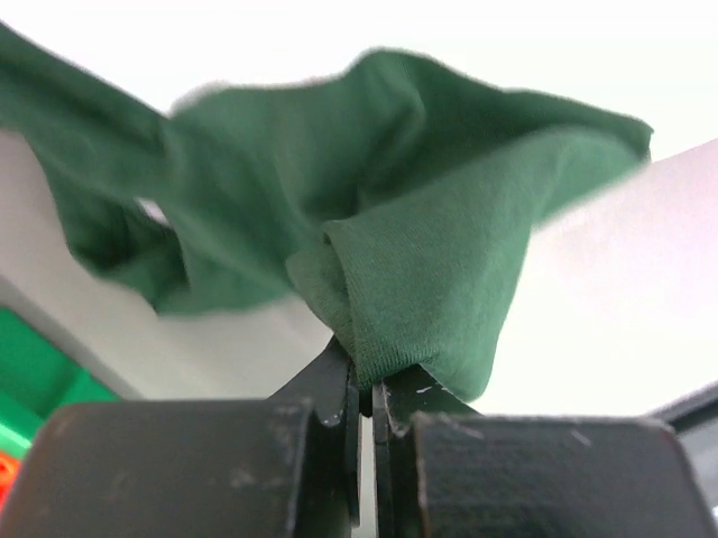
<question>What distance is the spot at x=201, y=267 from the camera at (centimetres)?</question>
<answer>18.6 centimetres</answer>
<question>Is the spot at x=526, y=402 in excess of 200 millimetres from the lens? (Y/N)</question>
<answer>Y</answer>
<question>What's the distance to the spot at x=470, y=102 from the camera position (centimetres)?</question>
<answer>17.7 centimetres</answer>
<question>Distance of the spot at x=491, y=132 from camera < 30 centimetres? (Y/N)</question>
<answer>Y</answer>
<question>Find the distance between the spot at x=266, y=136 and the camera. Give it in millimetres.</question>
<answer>171 millimetres</answer>
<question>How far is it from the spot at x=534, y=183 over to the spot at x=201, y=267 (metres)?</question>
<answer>0.136 metres</answer>
